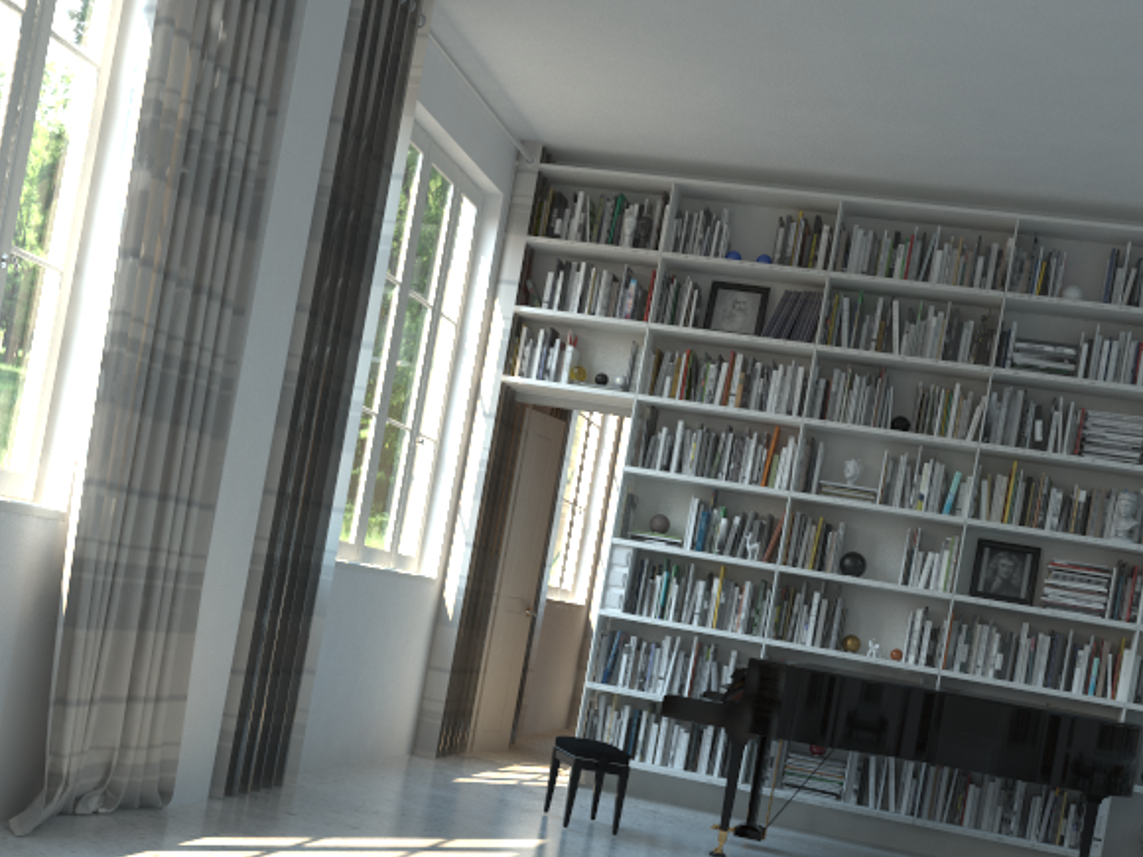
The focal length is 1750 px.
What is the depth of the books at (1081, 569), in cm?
839.3
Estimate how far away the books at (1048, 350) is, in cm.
850.7
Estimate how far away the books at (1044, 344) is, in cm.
851.2
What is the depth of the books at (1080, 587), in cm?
839.1
